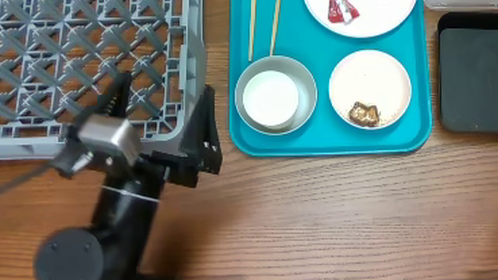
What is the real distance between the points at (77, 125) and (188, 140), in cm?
12.0
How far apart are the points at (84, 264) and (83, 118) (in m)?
0.164
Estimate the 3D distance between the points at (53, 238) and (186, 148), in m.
0.134
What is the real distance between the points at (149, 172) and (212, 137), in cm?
7.5
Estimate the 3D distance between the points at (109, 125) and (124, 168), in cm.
9.2
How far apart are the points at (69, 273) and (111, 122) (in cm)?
19.5
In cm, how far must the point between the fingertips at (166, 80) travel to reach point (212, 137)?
7.7
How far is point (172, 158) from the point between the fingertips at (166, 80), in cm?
8.0
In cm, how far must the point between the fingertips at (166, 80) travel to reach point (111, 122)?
8.1
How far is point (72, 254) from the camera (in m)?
0.497
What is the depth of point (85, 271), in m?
0.493
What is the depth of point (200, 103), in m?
0.603
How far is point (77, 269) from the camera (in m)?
0.494
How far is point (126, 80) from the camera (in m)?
0.653
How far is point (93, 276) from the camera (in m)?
0.492
